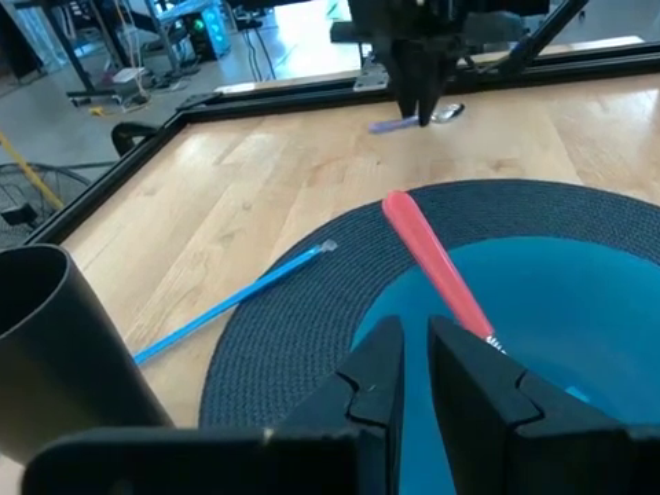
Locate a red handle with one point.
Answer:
(433, 270)

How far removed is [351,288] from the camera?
0.339m

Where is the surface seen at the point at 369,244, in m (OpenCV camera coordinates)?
(0.034, -0.003, 0.378)

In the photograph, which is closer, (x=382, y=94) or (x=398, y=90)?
(x=398, y=90)

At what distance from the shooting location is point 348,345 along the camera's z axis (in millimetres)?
295

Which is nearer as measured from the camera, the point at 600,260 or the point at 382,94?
the point at 600,260

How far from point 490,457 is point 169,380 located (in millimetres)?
287

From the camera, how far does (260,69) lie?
4.024 metres

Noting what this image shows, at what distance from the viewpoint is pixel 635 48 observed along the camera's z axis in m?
0.575

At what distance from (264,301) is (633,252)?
0.901 feet

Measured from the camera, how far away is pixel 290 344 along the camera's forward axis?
12.11 inches

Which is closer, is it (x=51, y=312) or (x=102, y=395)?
(x=51, y=312)

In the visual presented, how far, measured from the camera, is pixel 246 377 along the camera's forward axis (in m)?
0.293

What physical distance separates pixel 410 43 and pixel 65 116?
469.1cm

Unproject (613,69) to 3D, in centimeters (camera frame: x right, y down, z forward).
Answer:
(37.5, -23.6, 55.5)

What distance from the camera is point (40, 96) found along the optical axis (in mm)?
5001

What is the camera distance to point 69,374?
0.201 metres

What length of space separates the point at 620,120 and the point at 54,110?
507.6 centimetres
